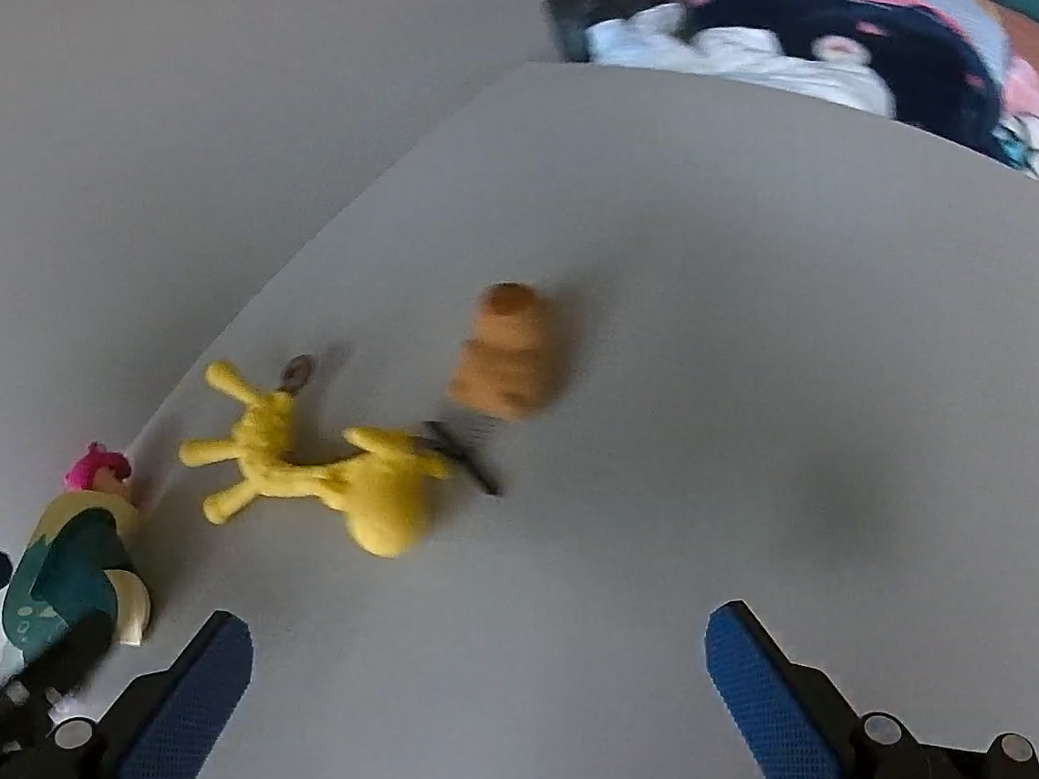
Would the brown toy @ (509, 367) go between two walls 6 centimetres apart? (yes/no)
yes

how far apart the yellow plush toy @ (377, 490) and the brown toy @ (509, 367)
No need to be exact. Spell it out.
six centimetres

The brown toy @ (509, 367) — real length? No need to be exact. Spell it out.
four centimetres

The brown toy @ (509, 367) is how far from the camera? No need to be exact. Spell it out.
seventeen centimetres

